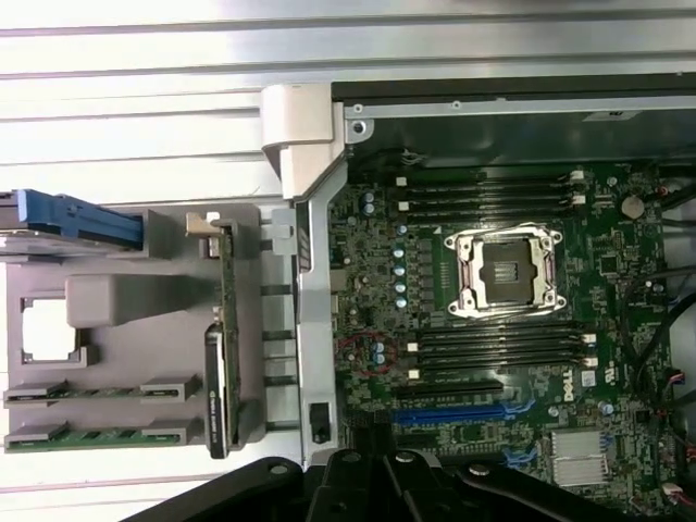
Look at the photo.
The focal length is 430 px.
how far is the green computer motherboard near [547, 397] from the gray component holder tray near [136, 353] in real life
about 35.3 cm
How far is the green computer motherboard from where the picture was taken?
about 36.1 cm
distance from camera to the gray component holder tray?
about 36.5 cm
